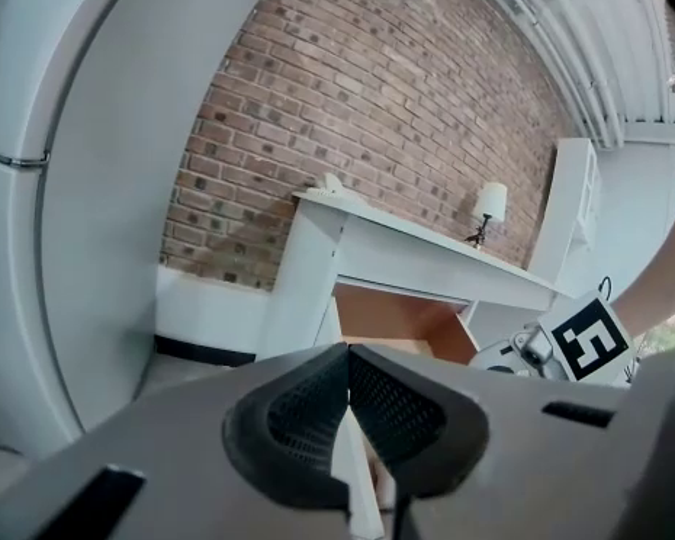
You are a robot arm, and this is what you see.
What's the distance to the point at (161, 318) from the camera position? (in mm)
687 millimetres
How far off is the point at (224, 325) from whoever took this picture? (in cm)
77.1 centimetres
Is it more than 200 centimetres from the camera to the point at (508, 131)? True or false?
false
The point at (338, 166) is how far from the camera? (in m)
0.734 metres
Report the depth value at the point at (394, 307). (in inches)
14.0 inches
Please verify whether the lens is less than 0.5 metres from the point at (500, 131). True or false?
false
